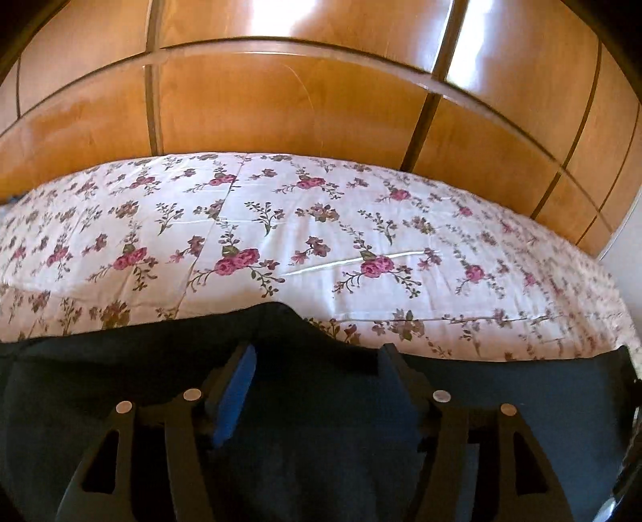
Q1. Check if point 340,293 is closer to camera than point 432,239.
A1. Yes

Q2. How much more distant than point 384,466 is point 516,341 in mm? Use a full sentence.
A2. The depth of point 516,341 minus the depth of point 384,466 comes out to 65 millimeters.

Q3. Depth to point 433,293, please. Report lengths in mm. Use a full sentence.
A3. From the lens, point 433,293 is about 168 millimeters away.

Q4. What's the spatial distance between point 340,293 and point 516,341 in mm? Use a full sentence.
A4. Point 516,341 lies at a distance from point 340,293 of about 157 millimeters.

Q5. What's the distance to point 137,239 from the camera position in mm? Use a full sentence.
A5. Point 137,239 lies at roughly 157 millimeters from the camera.

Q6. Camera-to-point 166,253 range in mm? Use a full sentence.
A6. Point 166,253 has a depth from the camera of 153 millimeters.

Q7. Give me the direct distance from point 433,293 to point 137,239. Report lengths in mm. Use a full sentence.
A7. distance from point 433,293 to point 137,239 is roughly 232 millimeters

